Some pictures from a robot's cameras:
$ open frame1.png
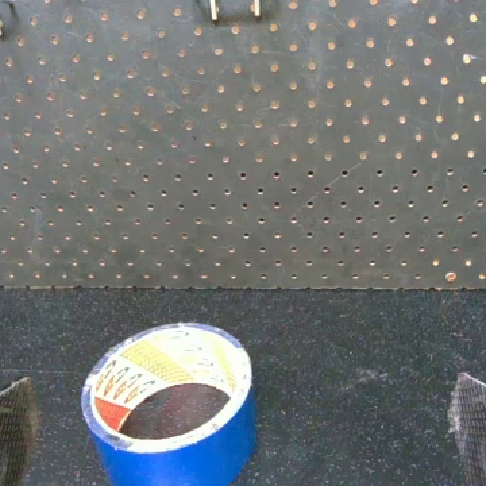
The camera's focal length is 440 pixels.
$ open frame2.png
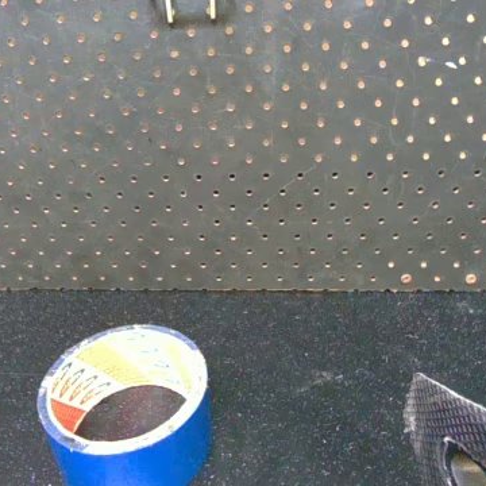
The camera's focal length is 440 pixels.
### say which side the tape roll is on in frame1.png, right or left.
left

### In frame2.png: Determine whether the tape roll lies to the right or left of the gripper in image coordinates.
left

